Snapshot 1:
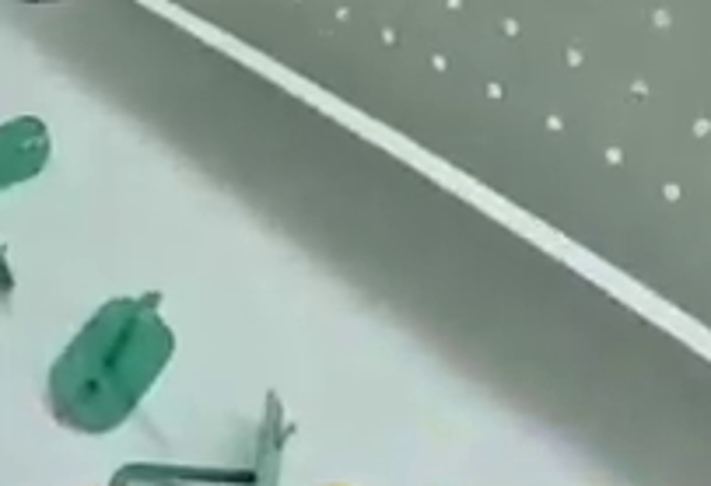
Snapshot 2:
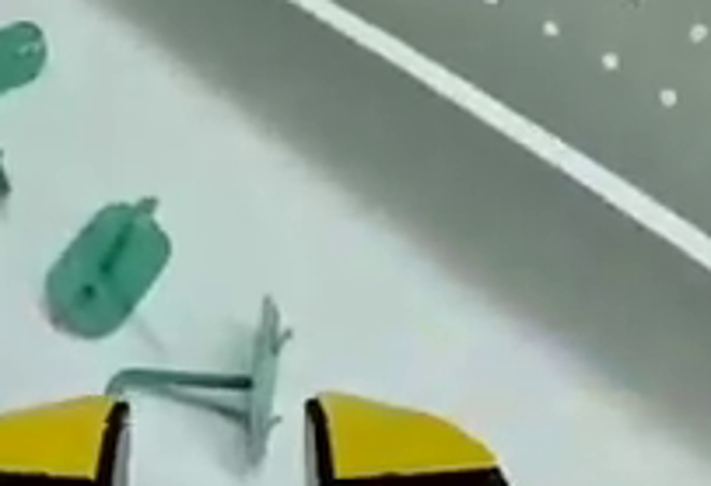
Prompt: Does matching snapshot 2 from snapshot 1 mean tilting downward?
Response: yes

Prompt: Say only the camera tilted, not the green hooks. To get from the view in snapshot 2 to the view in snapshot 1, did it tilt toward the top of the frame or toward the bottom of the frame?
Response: toward the top of the frame

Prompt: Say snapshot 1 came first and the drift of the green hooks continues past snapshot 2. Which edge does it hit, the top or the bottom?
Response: the top

